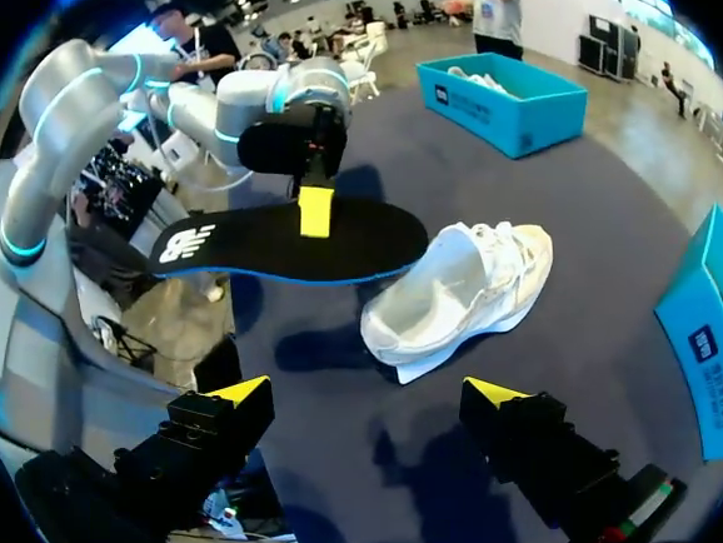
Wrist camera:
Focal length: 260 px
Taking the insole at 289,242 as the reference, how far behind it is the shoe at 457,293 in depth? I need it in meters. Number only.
0.114
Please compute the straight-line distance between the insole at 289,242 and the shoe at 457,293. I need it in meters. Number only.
0.212
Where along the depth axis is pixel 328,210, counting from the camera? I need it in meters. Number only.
0.202
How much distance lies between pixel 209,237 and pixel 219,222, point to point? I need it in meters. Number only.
0.016
